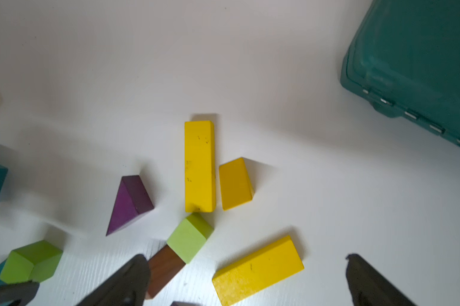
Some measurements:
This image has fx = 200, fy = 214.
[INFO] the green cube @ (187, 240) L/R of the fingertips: Left.
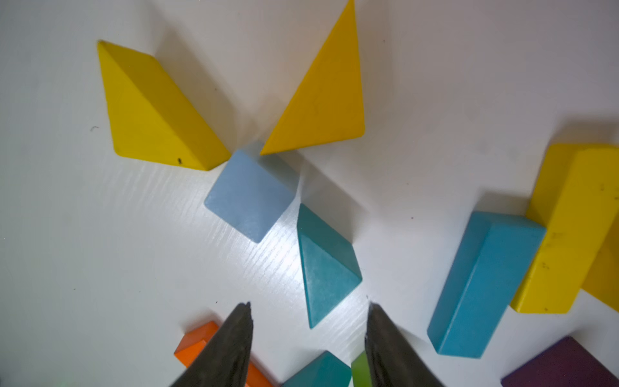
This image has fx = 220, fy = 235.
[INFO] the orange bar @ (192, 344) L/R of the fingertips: Left.
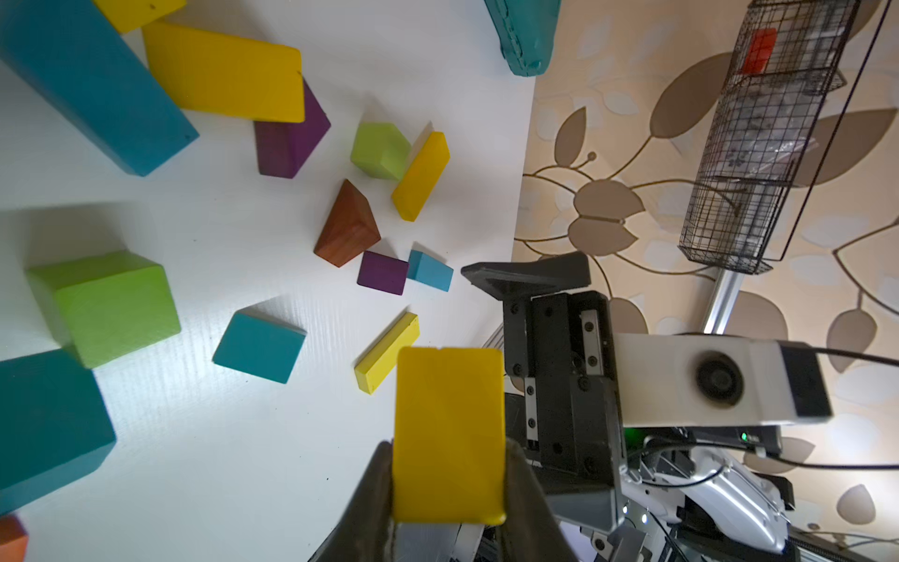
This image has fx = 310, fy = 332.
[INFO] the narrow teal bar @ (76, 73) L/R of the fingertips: Left.
